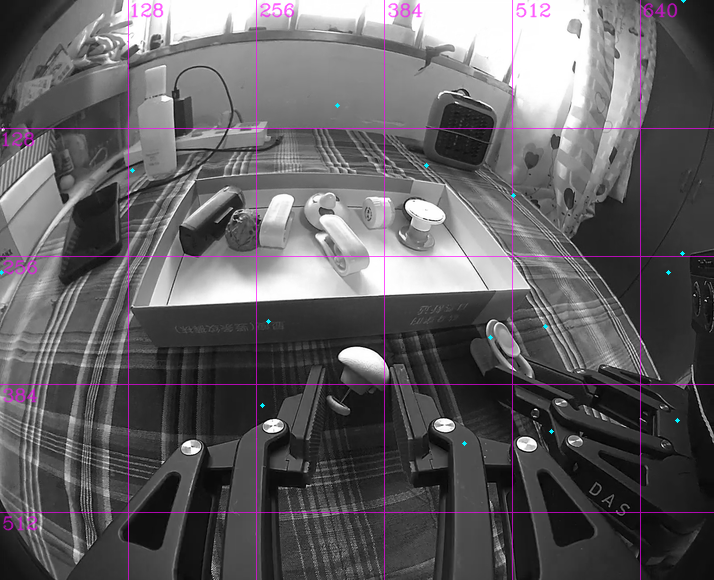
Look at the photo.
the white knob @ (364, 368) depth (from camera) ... 11cm
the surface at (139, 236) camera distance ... 19cm
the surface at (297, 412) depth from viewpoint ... 9cm
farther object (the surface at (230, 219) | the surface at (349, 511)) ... The surface at (230, 219)
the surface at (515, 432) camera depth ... 13cm
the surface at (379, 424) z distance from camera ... 13cm
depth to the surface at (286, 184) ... 22cm
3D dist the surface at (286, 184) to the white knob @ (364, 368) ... 18cm
